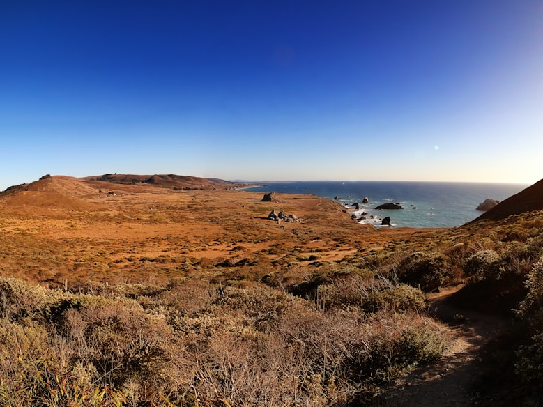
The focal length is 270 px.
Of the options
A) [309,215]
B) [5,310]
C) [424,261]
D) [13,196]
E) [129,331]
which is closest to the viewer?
[129,331]

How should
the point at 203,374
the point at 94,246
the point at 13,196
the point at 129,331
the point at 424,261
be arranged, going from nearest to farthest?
1. the point at 203,374
2. the point at 129,331
3. the point at 424,261
4. the point at 94,246
5. the point at 13,196

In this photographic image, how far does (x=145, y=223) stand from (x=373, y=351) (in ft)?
160

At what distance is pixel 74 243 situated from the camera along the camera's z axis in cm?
2924

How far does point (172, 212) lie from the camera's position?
6667 centimetres

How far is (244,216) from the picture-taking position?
66471mm

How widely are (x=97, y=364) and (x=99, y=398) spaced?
154 cm

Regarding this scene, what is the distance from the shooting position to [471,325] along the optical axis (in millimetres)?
7334

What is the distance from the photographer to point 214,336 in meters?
5.32

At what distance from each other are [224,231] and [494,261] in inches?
1554

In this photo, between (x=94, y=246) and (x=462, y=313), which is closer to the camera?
(x=462, y=313)

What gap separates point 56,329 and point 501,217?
4149cm

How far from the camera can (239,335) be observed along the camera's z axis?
18.5 ft

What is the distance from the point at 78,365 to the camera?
4.10m

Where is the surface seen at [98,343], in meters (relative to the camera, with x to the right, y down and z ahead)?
(-3.52, 2.85, 5.34)

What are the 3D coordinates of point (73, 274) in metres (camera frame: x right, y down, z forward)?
(-13.58, 4.87, 17.95)

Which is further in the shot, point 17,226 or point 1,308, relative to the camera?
point 17,226

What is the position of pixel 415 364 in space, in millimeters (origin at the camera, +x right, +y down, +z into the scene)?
(2823, 3185, 5436)

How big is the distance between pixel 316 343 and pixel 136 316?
4.21 m

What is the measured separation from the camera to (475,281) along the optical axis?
914cm

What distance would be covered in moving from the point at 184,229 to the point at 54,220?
742 inches

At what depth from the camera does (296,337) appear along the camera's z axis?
18.9 ft
